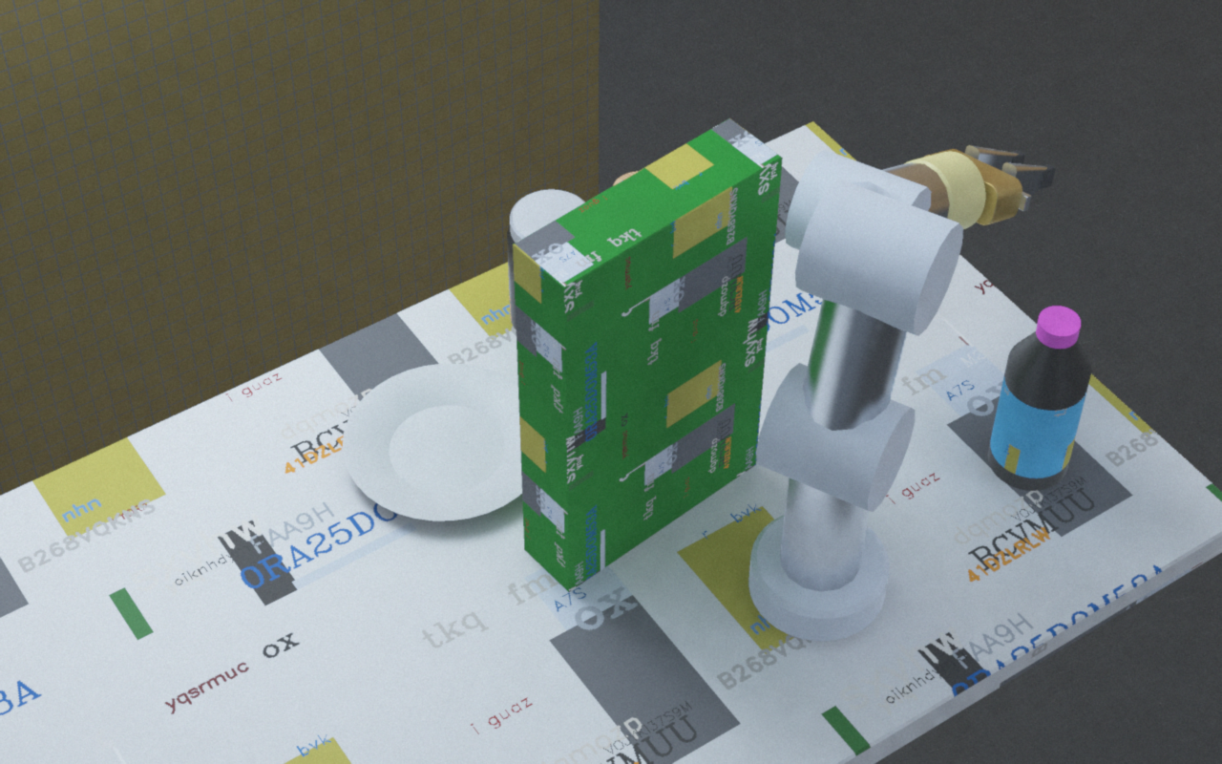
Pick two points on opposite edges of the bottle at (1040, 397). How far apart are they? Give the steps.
Actual span ≈ 5.9 cm
Opposite edges: (1001, 389), (1082, 406)
Span in the image = √((1082 − 1001)² + (406 − 389)²) = 83 px
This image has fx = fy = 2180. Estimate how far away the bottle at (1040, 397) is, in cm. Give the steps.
Depth = focal length × actual span / span in the image = 2180 × 5.9 / 83 = 155.0 cm
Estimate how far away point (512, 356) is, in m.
1.738
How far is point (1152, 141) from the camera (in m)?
3.115
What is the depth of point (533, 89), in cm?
223.8
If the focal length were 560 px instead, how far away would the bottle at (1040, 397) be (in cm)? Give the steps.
Depth = focal length × actual span / span in the image = 560 × 5.9 / 83 = 39.8 cm
